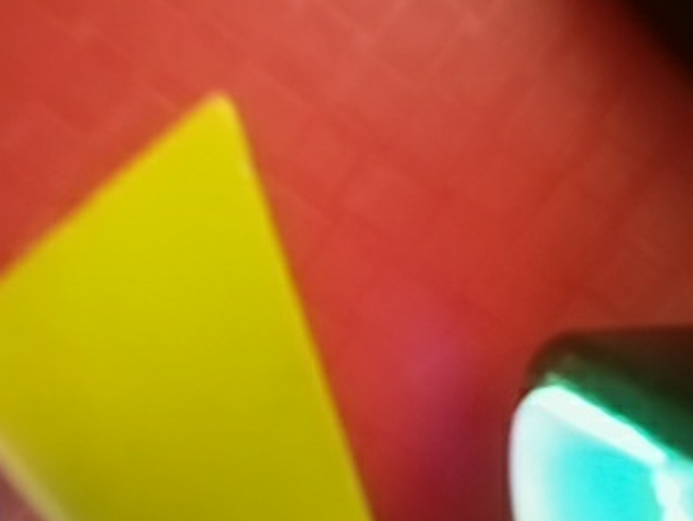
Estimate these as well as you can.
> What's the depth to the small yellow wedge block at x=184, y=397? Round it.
about 8 centimetres
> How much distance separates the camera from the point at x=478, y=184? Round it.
about 8 centimetres
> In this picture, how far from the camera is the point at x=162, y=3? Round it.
about 8 centimetres
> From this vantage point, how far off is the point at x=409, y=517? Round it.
about 9 centimetres
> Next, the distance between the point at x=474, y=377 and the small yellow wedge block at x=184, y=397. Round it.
about 3 centimetres
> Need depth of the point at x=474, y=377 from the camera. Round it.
about 8 centimetres
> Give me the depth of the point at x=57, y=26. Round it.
about 7 centimetres
